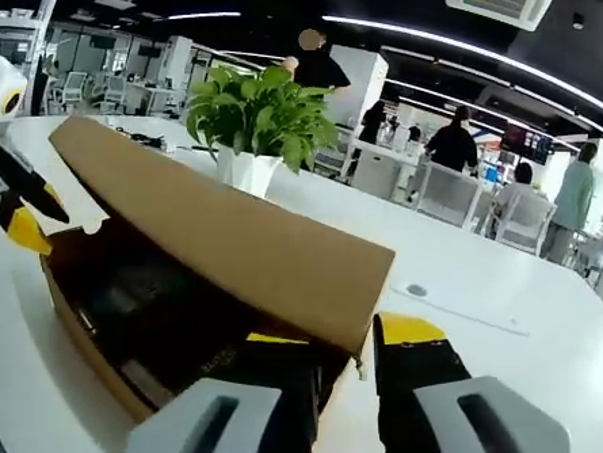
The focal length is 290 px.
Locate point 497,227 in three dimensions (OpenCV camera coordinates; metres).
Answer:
(1.742, 0.056, 2.127)

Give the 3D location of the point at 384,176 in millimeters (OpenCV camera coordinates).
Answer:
(935, -558, 3113)

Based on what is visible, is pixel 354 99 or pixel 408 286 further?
pixel 354 99

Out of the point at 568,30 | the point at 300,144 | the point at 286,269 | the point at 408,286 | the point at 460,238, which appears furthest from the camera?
the point at 568,30

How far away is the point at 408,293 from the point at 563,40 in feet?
11.607

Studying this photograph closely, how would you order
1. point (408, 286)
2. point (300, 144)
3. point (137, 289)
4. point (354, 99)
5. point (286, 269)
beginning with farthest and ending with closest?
point (354, 99) > point (300, 144) > point (408, 286) > point (137, 289) > point (286, 269)

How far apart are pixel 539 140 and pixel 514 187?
0.856 meters

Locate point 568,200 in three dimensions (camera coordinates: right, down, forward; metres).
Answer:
(2.495, -0.154, 1.814)

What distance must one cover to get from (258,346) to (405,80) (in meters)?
6.146

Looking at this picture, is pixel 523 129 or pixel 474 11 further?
pixel 523 129

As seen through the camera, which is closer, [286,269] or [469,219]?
[286,269]

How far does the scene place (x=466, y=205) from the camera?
5.929ft

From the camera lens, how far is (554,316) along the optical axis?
1.431 ft

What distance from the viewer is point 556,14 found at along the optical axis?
1285mm

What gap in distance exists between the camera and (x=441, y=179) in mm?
1867

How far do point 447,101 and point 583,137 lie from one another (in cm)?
318.2

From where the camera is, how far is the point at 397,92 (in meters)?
5.151

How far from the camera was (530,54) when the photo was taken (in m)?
2.332

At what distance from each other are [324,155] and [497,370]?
3172mm

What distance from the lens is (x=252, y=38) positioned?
16.726 ft

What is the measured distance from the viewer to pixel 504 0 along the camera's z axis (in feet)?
4.286

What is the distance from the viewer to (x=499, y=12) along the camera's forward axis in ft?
4.993

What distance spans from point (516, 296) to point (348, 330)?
2.138 ft
